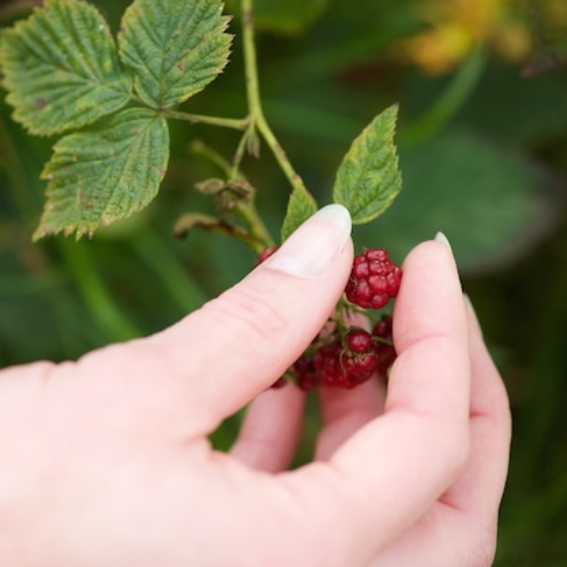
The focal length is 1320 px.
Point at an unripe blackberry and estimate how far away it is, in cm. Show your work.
Location: (372, 280)
Edges: (363, 307), (382, 248)
Span in the image = √((382 − 363)² + (307 − 248)²) = 62 px
Physical span ≈ 1.4 cm
Depth = focal length × physical span ÷ span in the image = 1320 × 1.4 ÷ 62 = 29.8 cm
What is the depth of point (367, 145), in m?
0.298
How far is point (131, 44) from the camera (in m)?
0.314
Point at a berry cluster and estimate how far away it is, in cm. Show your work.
Location: (352, 341)
Edges: (307, 390), (387, 254)
Span in the image = √((387 − 307)² + (390 − 254)²) = 158 px
Physical span ≈ 3.6 cm
Depth = focal length × physical span ÷ span in the image = 1320 × 3.6 ÷ 158 = 30.1 cm
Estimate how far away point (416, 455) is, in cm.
27.6
